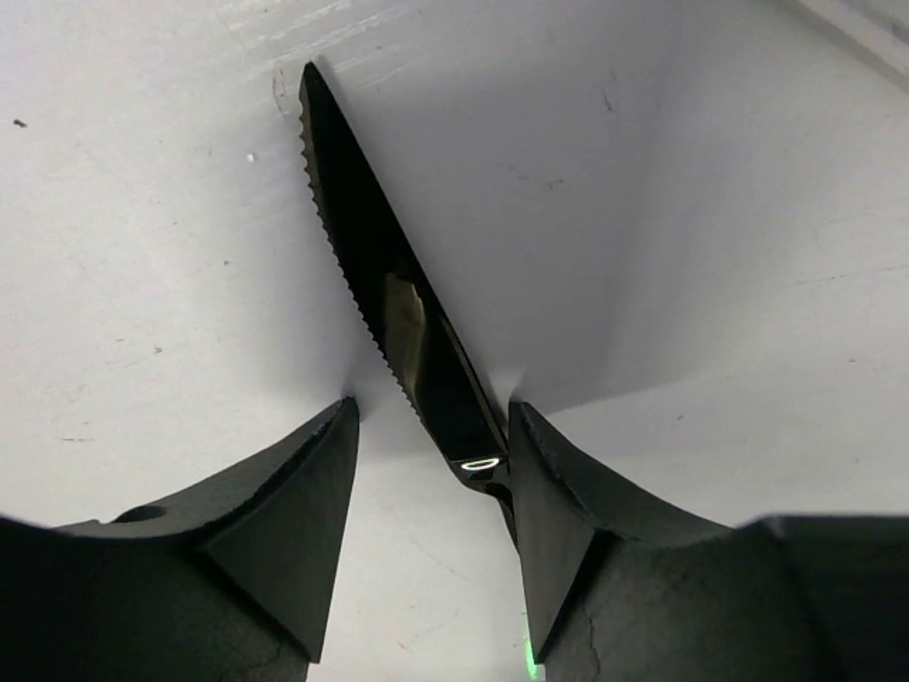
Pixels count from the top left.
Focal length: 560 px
finger-to-black serrated knife gap: 1.4 inches
